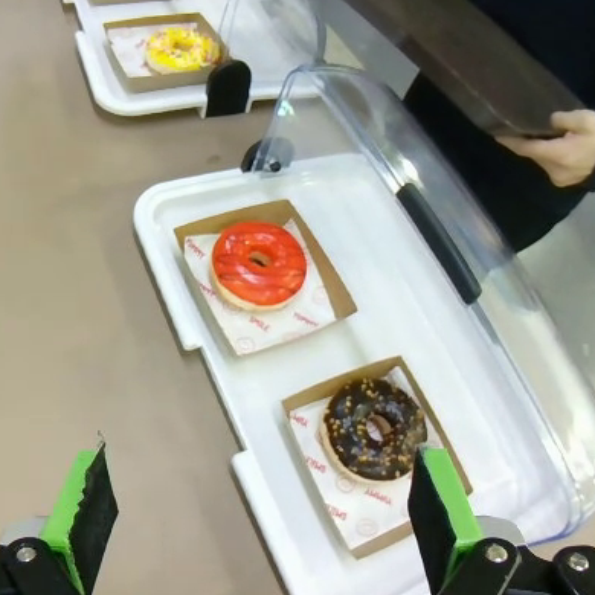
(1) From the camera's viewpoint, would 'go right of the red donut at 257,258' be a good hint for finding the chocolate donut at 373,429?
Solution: Yes
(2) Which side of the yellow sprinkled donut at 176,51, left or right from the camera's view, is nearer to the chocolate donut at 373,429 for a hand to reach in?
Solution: Right
